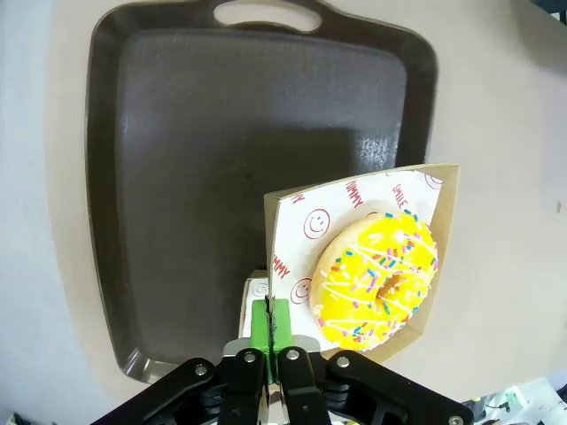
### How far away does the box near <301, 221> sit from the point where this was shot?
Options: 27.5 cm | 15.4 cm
15.4 cm

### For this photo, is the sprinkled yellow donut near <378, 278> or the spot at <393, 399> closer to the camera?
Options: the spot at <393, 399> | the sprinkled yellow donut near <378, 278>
the spot at <393, 399>

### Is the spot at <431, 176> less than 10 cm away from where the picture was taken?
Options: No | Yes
No

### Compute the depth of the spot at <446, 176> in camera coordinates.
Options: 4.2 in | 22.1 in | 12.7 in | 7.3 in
7.3 in

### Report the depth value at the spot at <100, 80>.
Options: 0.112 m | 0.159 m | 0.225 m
0.225 m

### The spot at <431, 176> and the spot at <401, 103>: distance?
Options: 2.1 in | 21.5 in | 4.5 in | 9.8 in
4.5 in

